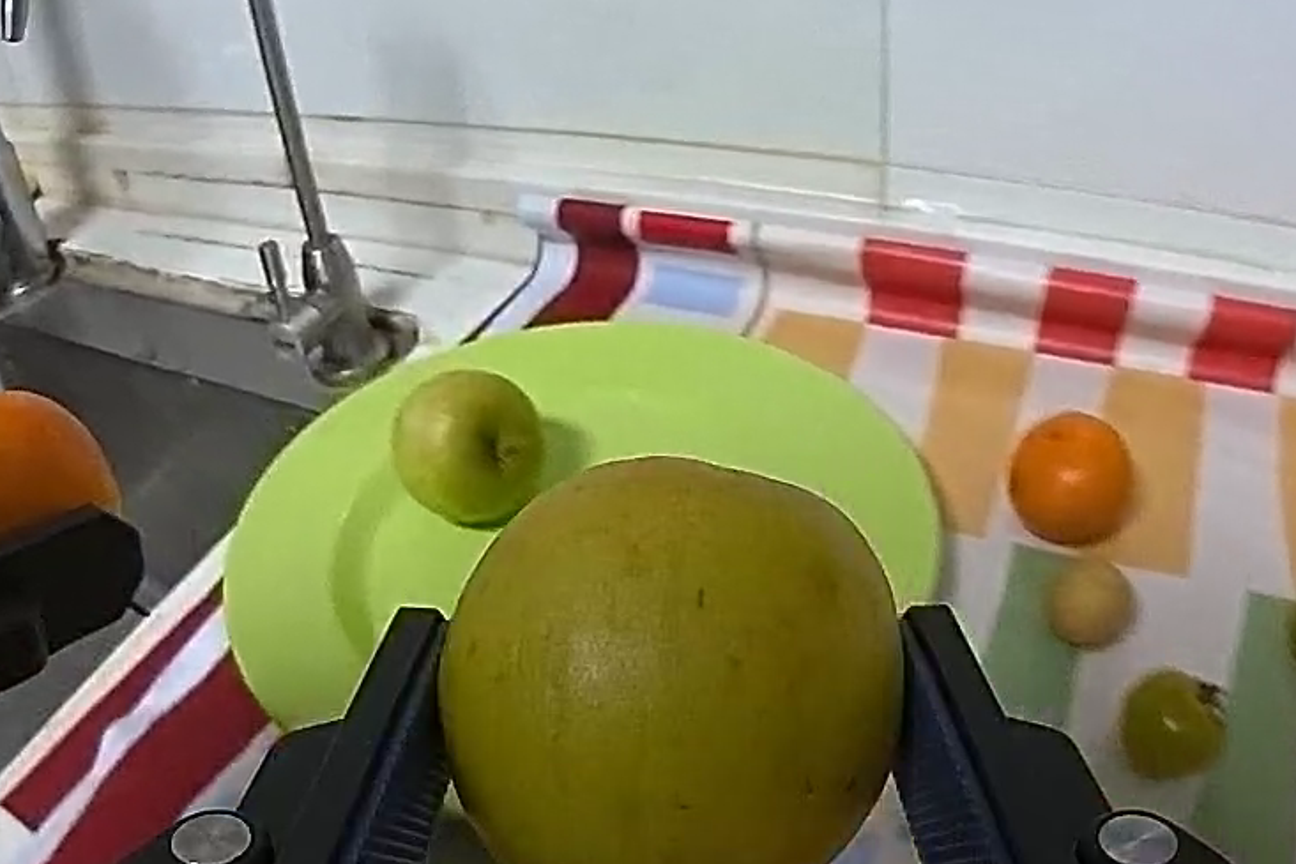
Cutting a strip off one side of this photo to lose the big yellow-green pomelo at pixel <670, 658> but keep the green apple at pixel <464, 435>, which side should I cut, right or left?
right
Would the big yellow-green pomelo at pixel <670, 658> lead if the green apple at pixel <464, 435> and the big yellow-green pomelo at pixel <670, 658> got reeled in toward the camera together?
yes
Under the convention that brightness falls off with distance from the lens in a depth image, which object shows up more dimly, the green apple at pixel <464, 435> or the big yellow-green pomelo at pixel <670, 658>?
the green apple
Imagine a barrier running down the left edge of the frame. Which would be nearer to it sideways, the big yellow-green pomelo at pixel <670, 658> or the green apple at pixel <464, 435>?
the green apple
